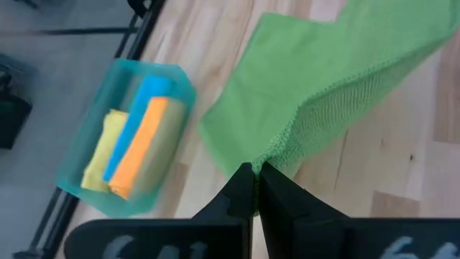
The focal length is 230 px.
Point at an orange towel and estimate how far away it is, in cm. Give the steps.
Pixel: (123, 178)
Edges: (117, 193), (158, 97)
Size in pixels = sqrt((158 - 117)**2 + (193 - 97)**2) = 104 px
True size ~ 16.4 cm
Depth = focal length * true size / size in pixels = 230 * 16.4 / 104 = 36.3 cm
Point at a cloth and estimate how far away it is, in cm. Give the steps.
Pixel: (116, 118)
Edges: (94, 190), (113, 110)
Size in pixels = sqrt((113 - 94)**2 + (190 - 110)**2) = 82 px
True size ~ 14.7 cm
Depth = focal length * true size / size in pixels = 230 * 14.7 / 82 = 41.2 cm
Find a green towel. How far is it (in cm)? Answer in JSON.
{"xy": [318, 70], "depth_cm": 34.3}
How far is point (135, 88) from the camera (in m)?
0.47
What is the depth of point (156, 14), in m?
0.54
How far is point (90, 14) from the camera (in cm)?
235.5
